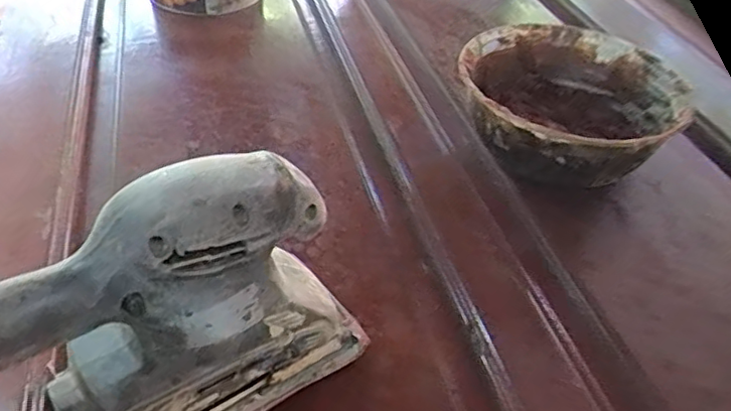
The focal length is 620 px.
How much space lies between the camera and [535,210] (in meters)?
0.569

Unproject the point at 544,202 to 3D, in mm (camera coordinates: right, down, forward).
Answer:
(168, -2, 580)

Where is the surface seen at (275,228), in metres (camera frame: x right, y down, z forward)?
(-0.048, 0.012, 0.326)

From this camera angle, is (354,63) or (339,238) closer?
(339,238)

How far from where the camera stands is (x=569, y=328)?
0.458m

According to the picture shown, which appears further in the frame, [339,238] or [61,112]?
[61,112]

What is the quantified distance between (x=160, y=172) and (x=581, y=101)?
19.42 inches

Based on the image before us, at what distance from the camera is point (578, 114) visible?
0.669m

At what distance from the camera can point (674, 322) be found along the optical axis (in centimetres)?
46.9

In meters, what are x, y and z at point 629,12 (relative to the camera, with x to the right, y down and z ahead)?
(0.396, -0.289, 0.926)

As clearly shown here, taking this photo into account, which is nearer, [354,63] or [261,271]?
[261,271]

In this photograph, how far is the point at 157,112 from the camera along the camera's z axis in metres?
0.626

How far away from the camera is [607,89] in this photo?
0.678 m

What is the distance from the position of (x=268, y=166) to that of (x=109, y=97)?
1.294 feet

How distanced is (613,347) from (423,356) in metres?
0.145

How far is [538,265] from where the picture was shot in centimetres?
50.1

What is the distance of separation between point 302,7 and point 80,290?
645 mm

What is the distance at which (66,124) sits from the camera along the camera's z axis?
1.985 feet

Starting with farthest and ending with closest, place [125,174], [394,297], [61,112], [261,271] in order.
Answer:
[61,112], [125,174], [394,297], [261,271]

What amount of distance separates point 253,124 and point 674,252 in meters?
0.400

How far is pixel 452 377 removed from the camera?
0.417m

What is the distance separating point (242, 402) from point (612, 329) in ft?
0.902

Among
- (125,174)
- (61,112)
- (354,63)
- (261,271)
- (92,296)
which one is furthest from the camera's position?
(354,63)
